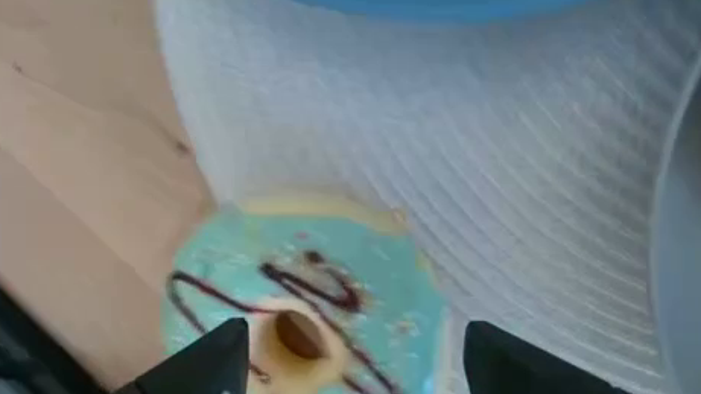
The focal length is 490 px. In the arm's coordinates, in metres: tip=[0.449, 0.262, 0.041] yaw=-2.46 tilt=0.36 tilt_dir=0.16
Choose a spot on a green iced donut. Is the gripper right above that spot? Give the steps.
Green iced donut: pixel (304, 353)
Spot straight below the gripper: (370, 333)
Gap right in the image ≈ -0.018 m
Gap up in the image ≈ -0.009 m
Image right, in the arm's axes = (cos(yaw), sin(yaw)) = (cos(-2.46), sin(-2.46)) = (-0.777, -0.630)
Image up, in the arm's axes = (-sin(yaw), cos(yaw)) = (0.630, -0.777)
Move = gap right × image right + gap up × image up = -0.018 × (-0.777, -0.630) + (-0.009) × (0.630, -0.777) = (0.008, 0.018) m
Goal = tip + move = (0.449, 0.262) + (0.008, 0.018) = (0.457, 0.280) m
Length of the move = √(0.008² + 0.018²) = 0.01970 m
Lined up (within 0.02 m)? 0.01970 < 0.02, so yes
